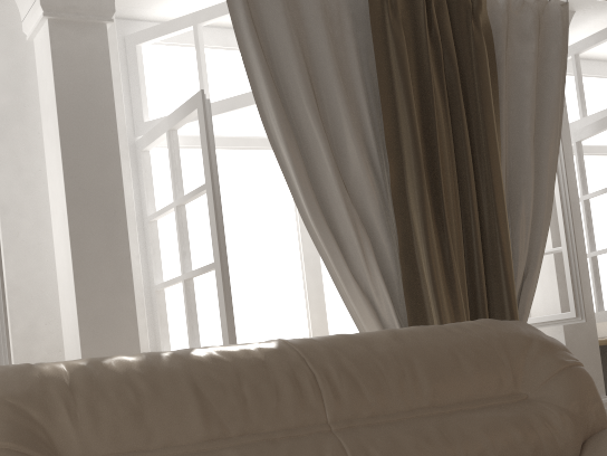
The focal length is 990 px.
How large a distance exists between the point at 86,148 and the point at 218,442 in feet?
4.94

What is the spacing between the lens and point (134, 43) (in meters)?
4.05

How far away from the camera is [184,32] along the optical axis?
4.21 m

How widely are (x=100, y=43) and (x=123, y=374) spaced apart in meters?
1.60

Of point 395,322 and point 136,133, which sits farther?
point 136,133

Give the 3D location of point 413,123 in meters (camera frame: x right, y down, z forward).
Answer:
(0.39, -0.36, 3.48)

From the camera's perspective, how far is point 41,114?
3564 millimetres

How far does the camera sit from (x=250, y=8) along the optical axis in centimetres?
343

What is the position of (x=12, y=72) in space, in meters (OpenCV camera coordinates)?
(-1.05, -0.56, 3.73)

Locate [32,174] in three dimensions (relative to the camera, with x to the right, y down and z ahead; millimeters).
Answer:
(-978, -188, 3686)

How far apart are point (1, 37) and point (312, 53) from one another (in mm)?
1149

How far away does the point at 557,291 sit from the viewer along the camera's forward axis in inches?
169

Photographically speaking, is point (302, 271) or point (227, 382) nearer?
point (227, 382)

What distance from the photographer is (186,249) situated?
12.0 feet

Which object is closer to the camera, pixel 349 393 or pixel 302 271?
pixel 349 393

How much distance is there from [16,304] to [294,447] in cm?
165

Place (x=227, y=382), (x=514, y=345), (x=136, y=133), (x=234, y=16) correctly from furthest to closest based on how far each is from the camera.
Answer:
(x=136, y=133) > (x=234, y=16) > (x=514, y=345) > (x=227, y=382)

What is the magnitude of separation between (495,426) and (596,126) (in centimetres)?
239

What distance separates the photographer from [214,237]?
336 cm

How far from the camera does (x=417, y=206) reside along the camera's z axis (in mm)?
3417

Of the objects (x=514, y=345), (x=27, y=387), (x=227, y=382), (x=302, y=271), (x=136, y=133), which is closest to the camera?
(x=27, y=387)

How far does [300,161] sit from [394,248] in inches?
18.6

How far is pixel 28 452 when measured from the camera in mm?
2027
